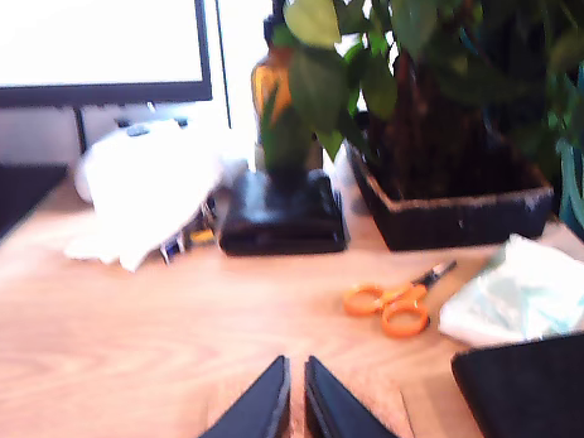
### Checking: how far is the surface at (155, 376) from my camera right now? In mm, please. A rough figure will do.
About 314 mm

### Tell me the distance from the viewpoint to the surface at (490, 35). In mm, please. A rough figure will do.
About 438 mm

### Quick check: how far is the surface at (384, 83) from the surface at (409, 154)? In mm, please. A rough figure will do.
About 63 mm

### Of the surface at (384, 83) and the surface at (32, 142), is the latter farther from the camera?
Yes

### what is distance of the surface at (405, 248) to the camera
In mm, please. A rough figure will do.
About 420 mm

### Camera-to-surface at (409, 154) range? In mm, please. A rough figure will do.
About 469 mm

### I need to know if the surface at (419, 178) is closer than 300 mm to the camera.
No

